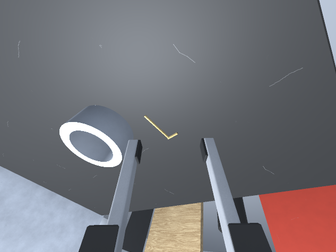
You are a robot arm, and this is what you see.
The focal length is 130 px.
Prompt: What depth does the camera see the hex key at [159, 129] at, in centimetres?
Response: 22.5 cm

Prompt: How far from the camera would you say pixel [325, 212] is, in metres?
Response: 0.876 m

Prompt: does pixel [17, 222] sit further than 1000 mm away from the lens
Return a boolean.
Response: False

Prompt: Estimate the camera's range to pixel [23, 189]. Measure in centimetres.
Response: 55.5 cm

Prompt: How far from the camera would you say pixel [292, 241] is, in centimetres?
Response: 88.9 cm

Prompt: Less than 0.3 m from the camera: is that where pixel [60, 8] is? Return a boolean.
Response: True

